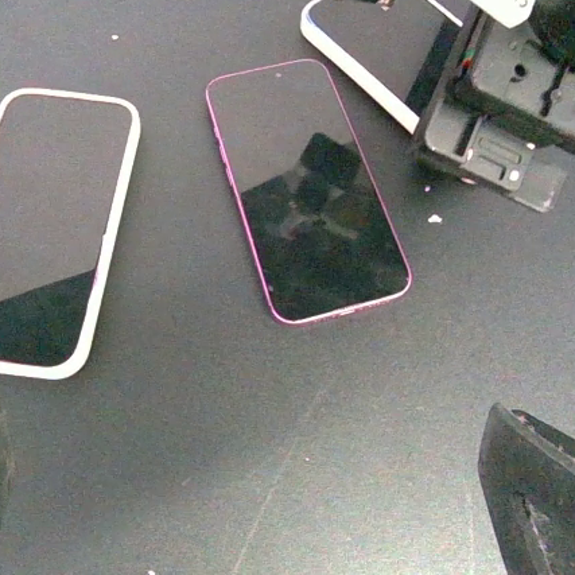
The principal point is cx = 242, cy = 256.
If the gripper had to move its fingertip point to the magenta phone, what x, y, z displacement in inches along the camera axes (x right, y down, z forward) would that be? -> (1.6, -1.2, 6.4)
